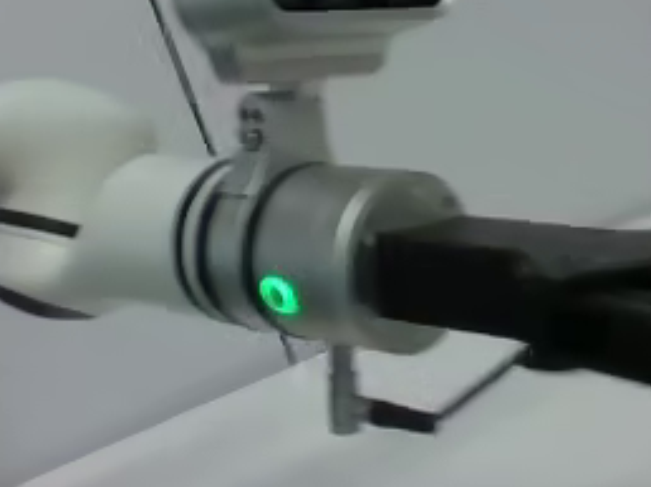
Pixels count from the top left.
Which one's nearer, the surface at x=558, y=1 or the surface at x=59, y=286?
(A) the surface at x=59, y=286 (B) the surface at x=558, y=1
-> A
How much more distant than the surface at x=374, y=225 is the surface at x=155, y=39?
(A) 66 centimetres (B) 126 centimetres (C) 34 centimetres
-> C
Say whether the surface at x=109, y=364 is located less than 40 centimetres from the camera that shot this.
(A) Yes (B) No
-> B
